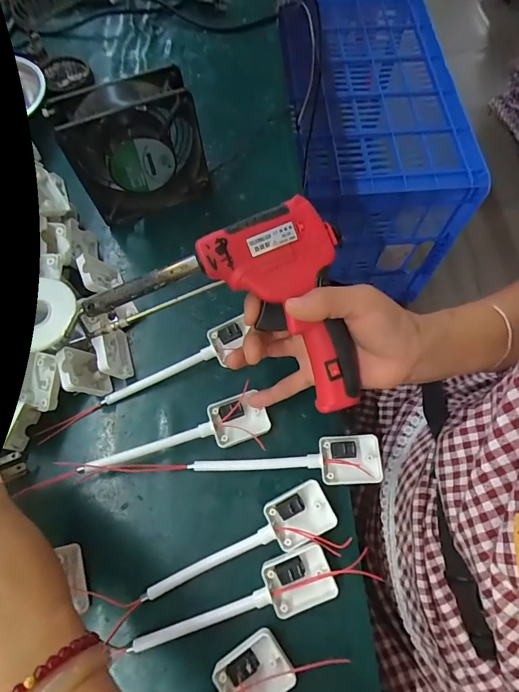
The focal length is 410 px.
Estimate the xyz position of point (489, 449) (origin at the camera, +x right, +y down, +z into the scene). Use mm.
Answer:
(144, 65, 253)

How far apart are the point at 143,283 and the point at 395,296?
98.8 cm

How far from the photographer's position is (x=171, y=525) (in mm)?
324

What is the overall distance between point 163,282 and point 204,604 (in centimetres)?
23.4

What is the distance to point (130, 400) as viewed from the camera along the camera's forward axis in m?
0.364

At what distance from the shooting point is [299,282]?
0.275 meters

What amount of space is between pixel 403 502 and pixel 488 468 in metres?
0.118

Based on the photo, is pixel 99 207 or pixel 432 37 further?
pixel 432 37

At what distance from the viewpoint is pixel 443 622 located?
30.8 centimetres

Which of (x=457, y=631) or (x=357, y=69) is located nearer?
(x=457, y=631)

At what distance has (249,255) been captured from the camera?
270 millimetres

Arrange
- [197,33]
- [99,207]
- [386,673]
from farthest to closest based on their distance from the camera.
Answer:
[197,33]
[99,207]
[386,673]

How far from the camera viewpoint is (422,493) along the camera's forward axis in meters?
0.345

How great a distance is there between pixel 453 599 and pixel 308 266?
0.274 meters

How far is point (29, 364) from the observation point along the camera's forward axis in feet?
1.155

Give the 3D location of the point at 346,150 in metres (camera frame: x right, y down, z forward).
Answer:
(0.171, -0.385, 0.802)

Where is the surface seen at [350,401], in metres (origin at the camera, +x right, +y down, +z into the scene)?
(0.066, 0.040, 0.293)

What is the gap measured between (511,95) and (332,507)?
5.484ft

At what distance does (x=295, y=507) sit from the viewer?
0.308 m

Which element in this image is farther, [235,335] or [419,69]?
[419,69]

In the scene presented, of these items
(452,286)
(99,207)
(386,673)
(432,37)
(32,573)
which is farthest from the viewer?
(452,286)

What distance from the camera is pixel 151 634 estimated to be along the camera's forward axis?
0.291 m

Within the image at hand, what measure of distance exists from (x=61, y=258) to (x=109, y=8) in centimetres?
43.2
